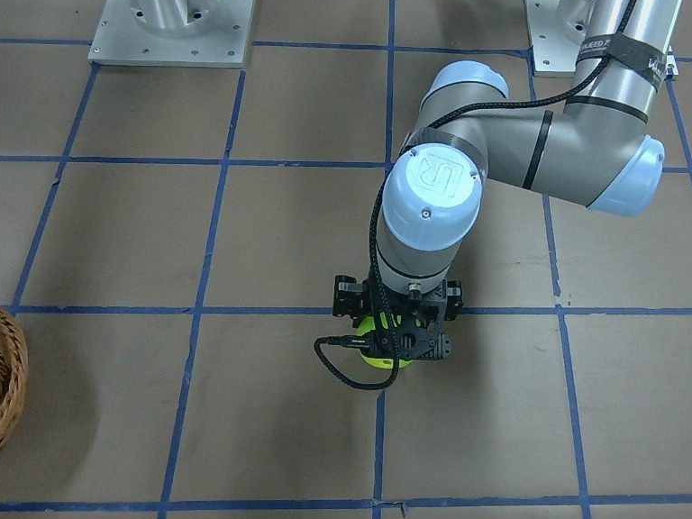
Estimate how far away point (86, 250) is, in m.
0.875
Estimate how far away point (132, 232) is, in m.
0.897
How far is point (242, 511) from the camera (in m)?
0.721
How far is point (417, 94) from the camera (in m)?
1.039
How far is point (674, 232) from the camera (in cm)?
93.8
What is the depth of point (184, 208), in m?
0.915
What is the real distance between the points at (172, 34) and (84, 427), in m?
0.636
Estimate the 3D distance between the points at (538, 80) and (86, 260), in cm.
75.0
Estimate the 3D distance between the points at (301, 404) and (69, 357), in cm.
30.5
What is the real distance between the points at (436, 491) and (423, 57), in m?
0.695
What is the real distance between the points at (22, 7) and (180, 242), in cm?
57.8
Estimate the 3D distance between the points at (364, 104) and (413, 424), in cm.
51.5
